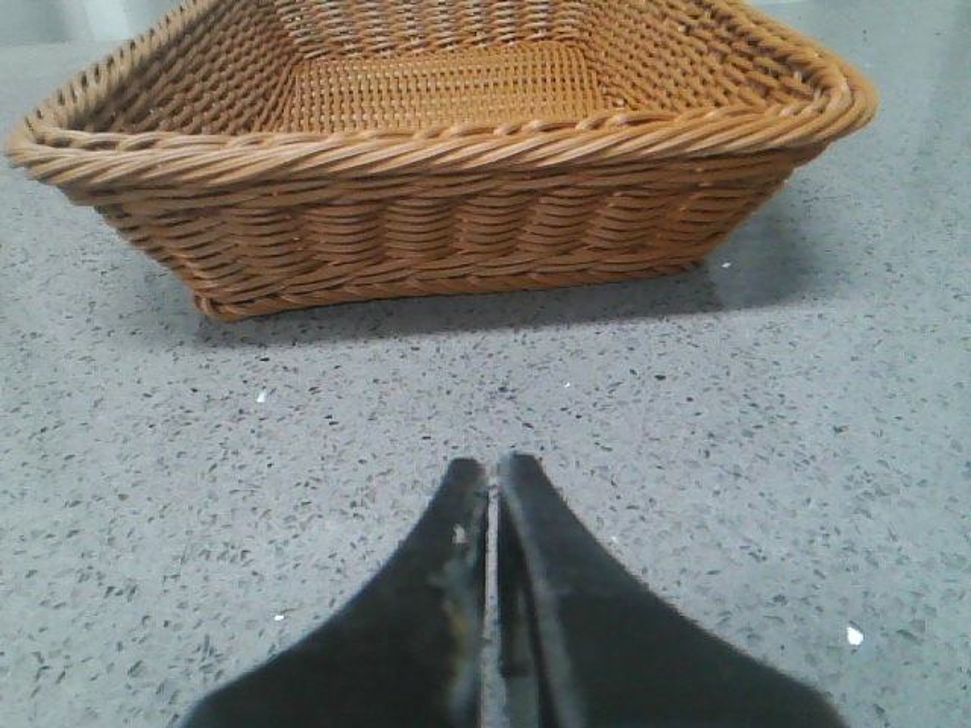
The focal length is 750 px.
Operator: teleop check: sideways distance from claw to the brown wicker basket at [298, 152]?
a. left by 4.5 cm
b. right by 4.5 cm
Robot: a.
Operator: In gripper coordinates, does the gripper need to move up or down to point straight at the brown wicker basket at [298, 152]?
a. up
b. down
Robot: a.
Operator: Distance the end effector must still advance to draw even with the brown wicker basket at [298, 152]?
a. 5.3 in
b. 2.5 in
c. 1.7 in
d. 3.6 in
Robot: d.
